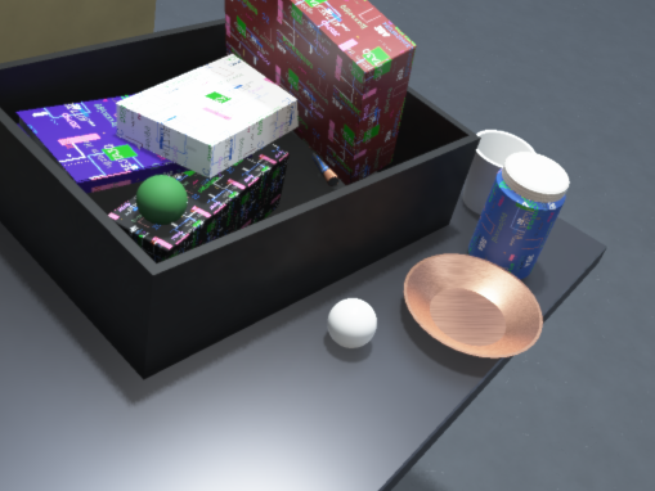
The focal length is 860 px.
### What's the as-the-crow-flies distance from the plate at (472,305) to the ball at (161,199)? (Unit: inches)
13.0 inches

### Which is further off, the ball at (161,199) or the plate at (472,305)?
the plate

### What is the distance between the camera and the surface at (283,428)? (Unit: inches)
28.1 inches

